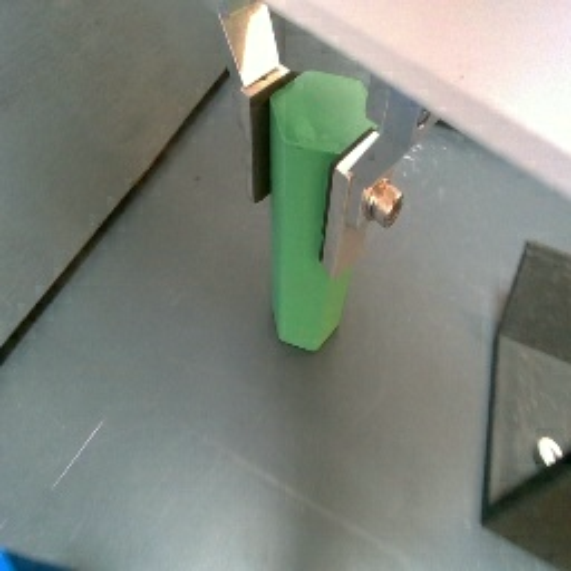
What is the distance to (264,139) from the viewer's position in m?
0.143

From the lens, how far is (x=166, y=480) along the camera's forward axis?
16.6 cm

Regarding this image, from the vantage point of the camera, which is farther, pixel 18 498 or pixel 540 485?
pixel 18 498

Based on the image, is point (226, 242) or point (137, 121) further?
point (137, 121)

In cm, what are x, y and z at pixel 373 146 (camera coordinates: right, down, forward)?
(2.8, -3.2, 10.4)

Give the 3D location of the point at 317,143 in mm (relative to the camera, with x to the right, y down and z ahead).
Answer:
(14, -39, 125)

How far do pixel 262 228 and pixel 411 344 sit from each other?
0.366ft

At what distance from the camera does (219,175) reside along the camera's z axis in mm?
269

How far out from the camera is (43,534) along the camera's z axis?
15.6 cm

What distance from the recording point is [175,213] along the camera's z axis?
251 mm

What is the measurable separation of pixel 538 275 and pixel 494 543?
4.02 inches

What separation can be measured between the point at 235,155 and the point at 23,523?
0.716 feet

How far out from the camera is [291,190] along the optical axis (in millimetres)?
134

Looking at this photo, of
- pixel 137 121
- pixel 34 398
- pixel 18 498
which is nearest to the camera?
pixel 18 498

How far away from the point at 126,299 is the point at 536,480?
21.3 cm

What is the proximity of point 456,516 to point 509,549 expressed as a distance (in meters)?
0.022

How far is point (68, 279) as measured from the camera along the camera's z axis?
0.224m

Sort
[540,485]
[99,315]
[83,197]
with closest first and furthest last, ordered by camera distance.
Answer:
[540,485], [99,315], [83,197]

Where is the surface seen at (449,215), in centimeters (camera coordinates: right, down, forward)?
(12.0, -3.8, 24.4)

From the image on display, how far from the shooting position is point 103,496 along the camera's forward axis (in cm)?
16.3

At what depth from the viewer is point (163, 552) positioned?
5.97 inches

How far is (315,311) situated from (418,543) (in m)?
0.090
